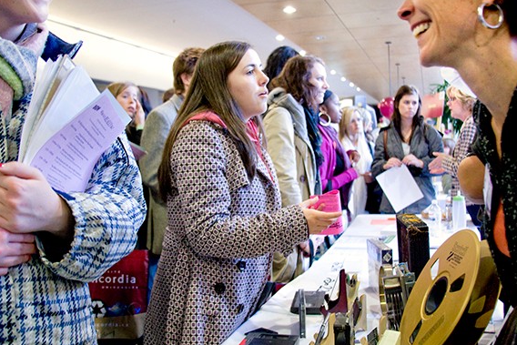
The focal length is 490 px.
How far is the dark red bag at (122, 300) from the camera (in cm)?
212.9
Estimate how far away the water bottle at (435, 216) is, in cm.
284.6
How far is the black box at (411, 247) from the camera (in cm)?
137.1
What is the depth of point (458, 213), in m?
2.72
